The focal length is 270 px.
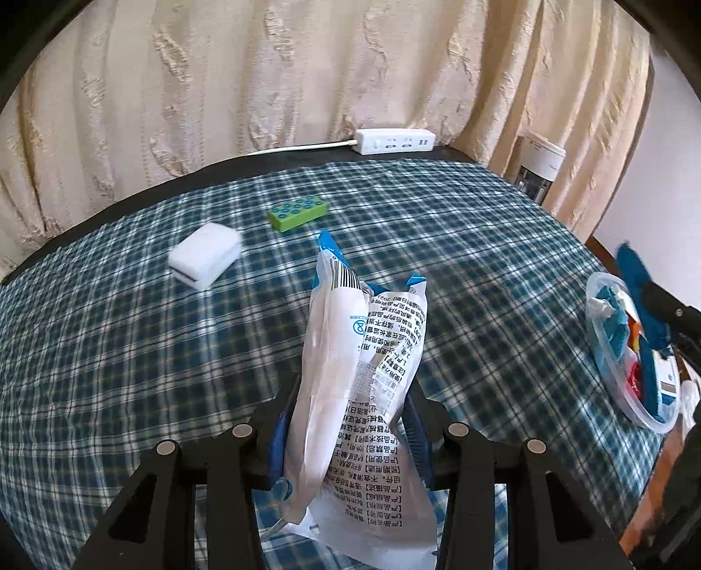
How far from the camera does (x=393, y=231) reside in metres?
0.29

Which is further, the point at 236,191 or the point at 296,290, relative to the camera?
the point at 236,191

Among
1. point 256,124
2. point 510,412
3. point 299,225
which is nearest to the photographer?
point 510,412

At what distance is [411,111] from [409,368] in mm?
538

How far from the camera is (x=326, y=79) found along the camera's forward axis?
0.35m

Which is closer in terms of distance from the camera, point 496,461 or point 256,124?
point 496,461

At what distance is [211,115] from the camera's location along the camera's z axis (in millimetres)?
321

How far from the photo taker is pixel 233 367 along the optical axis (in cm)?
16.8

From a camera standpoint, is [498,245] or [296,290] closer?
[296,290]

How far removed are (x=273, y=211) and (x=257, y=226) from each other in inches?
0.94

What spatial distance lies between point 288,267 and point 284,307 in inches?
1.78

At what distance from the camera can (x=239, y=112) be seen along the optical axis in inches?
13.30

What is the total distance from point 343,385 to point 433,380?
113 millimetres

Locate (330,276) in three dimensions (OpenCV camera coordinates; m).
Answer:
(-0.008, -0.003, 0.102)

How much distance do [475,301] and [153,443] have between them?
28.1 centimetres

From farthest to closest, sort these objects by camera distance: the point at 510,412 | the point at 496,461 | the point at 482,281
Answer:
the point at 482,281 > the point at 510,412 > the point at 496,461

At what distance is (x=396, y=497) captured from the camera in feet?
0.21

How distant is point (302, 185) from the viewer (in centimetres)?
35.2

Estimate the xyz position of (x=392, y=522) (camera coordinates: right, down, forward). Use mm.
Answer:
(13, 74, 60)

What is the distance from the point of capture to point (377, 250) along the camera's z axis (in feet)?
0.86

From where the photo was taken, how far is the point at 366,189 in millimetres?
352

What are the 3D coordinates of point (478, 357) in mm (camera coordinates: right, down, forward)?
(99, 55, 187)

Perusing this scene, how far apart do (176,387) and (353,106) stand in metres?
0.49
